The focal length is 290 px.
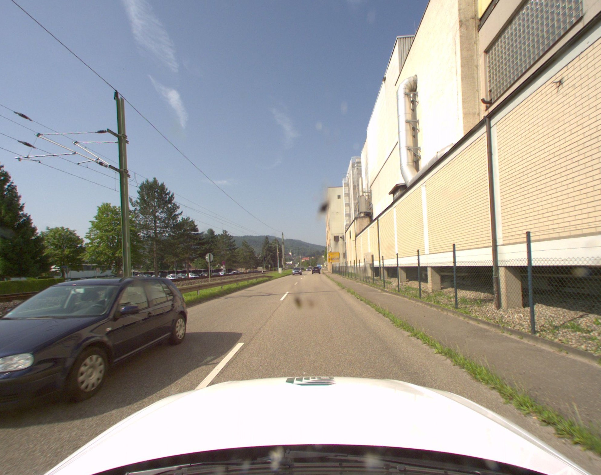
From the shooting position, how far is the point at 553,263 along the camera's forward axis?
221 inches

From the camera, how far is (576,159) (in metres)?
5.16

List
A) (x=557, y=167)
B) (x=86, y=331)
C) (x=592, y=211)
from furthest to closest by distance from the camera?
(x=557, y=167) → (x=592, y=211) → (x=86, y=331)

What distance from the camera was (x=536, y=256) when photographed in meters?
6.06

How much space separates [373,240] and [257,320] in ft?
60.5

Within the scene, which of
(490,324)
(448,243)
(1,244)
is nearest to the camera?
(490,324)

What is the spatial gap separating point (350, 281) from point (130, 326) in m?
24.2

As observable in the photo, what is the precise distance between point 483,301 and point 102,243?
46927 mm

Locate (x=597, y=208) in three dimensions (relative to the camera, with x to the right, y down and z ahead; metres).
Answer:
(4.80, -0.46, 4.73)

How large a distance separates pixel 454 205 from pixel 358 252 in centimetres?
2616

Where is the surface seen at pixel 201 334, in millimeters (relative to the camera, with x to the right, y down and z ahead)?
(-2289, 2250, 6733)

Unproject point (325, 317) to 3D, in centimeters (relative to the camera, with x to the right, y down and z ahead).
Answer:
(79, 243, 881)

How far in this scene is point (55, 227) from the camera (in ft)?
140

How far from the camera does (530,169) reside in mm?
6263

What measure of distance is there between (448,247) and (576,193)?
5.31m

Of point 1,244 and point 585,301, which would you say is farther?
point 1,244

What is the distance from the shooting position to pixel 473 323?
266 inches

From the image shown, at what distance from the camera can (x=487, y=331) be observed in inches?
232

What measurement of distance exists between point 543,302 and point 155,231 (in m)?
51.4

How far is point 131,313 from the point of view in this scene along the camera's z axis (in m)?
4.70

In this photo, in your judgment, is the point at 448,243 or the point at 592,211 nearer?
the point at 592,211

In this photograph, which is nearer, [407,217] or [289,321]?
[289,321]

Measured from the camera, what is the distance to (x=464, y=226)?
30.0 ft
